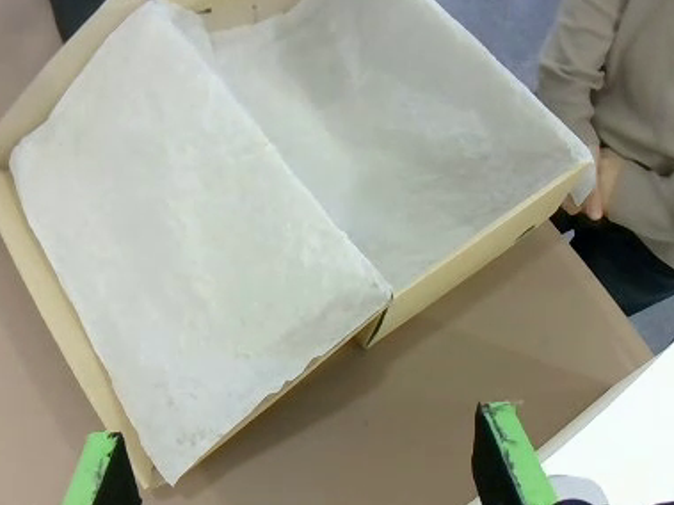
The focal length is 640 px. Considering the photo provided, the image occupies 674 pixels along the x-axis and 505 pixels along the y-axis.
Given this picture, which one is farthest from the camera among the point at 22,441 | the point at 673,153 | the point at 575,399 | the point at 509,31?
the point at 509,31

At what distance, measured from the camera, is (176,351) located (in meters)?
0.463

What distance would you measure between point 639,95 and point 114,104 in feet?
1.624

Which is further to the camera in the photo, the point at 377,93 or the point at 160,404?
the point at 377,93

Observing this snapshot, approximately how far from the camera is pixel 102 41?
508 millimetres

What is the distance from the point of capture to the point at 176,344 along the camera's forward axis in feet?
1.520

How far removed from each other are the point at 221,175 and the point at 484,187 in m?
0.246

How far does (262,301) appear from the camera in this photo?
1.434ft

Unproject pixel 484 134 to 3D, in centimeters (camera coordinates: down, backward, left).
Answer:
(-10.3, -55.0, -13.0)

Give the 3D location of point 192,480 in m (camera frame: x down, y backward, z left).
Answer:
(0.174, -0.461, 0.109)

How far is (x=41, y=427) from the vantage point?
46.1cm

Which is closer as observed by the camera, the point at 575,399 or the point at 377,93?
the point at 575,399

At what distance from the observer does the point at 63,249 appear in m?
0.514

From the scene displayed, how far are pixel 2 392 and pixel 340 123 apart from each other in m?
0.390

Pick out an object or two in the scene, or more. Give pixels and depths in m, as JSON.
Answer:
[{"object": "box", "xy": [481, 248], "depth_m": 0.468}]

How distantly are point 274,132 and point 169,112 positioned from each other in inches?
5.47

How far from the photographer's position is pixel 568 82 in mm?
635

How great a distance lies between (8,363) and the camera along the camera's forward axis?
48.0 centimetres
